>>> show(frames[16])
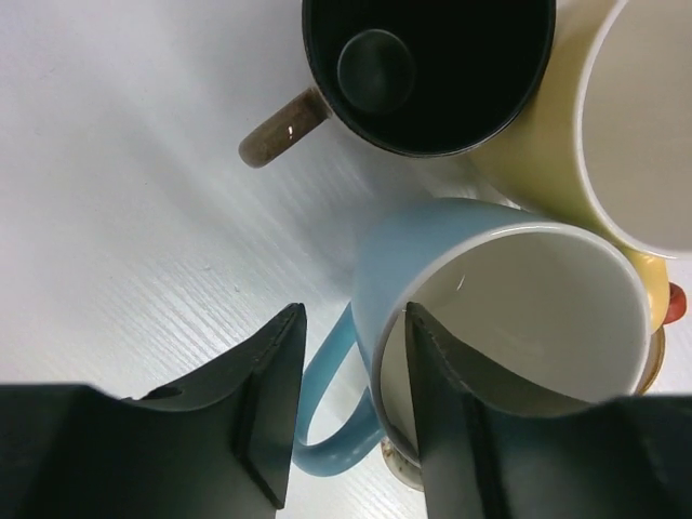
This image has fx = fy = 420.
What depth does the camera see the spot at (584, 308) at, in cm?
13.3 cm

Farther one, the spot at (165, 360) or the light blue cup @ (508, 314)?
The spot at (165, 360)

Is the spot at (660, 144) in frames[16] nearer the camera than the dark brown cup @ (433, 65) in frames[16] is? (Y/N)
Y

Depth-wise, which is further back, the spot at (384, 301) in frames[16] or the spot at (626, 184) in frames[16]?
The spot at (626, 184) in frames[16]

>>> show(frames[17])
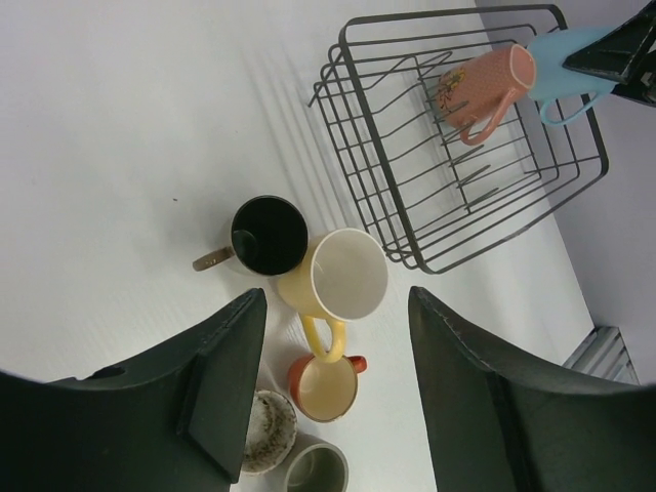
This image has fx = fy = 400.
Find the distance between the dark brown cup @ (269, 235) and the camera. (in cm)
38.6 cm

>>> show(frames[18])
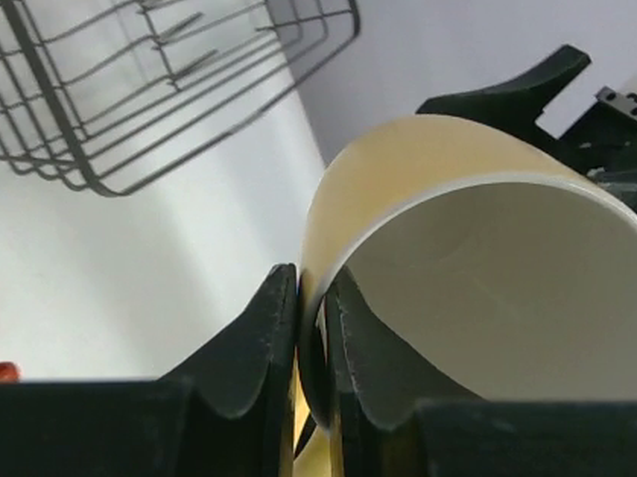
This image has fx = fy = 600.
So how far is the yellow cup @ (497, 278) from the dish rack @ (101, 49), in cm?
38.3 cm

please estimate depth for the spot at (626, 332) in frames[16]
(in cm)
12.4 cm

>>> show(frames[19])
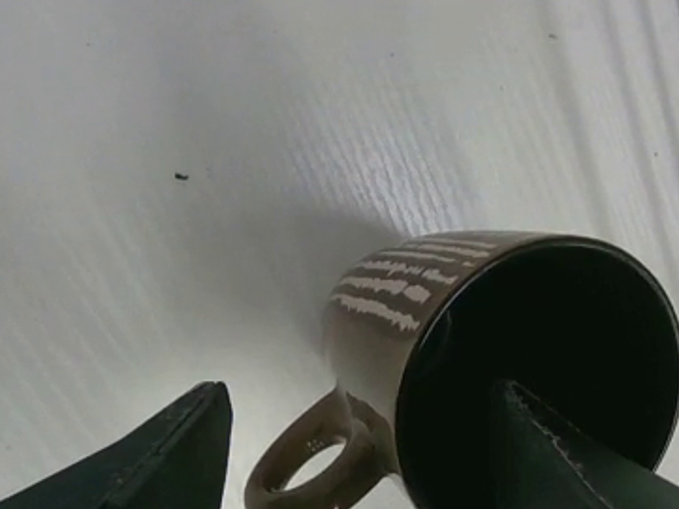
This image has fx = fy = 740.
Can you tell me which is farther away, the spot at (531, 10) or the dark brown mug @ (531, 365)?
The spot at (531, 10)

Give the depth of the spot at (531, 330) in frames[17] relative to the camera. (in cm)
61.9 cm

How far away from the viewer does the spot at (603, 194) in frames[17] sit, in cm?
66.8 cm

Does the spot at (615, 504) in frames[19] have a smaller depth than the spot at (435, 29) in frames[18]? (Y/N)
Y

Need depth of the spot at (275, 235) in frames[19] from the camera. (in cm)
21.0 cm

